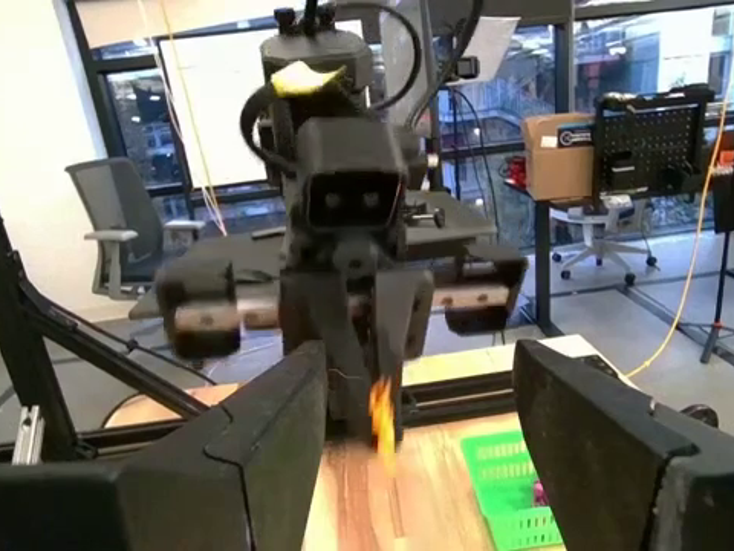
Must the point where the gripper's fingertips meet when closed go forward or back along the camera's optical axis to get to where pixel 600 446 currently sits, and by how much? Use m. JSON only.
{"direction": "back", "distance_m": 0.038}

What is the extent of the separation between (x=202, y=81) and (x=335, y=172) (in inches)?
124.35

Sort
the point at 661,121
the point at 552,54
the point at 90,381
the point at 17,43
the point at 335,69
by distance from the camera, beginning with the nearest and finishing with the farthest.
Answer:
the point at 335,69 < the point at 661,121 < the point at 90,381 < the point at 17,43 < the point at 552,54

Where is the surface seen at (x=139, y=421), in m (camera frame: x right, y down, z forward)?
(-0.329, 0.212, 0.723)

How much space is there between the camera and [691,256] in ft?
10.804

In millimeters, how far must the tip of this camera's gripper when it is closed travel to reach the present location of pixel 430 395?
613

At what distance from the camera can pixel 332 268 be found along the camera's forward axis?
24.3 cm

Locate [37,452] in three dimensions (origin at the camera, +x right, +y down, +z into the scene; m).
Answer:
(-0.394, 0.211, 0.597)

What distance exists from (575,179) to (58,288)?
3.073 metres

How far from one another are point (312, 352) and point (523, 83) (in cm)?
369.7

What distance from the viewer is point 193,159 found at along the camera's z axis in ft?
10.180

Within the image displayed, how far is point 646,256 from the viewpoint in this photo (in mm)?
3357

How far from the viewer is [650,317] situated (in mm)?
2656

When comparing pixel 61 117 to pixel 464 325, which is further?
pixel 61 117

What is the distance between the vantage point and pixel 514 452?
1.758ft

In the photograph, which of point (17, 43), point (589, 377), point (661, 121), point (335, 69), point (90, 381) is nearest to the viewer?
point (589, 377)

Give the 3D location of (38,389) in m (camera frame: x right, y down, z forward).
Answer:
(-0.396, 0.137, 0.603)

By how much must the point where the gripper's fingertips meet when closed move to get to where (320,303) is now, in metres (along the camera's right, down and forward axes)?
(-0.035, -0.005, 0.118)

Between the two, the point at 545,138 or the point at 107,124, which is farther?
the point at 107,124

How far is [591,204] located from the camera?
219.7 cm

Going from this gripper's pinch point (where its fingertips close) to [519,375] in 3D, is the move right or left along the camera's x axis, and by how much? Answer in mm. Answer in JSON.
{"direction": "right", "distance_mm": 18}

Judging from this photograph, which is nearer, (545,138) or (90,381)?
(545,138)

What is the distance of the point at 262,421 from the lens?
0.225 ft

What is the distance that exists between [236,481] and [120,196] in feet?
9.857

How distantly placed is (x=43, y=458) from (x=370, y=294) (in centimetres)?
60.1

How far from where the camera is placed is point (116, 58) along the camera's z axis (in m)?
3.257

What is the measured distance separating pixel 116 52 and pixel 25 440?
3.352 meters
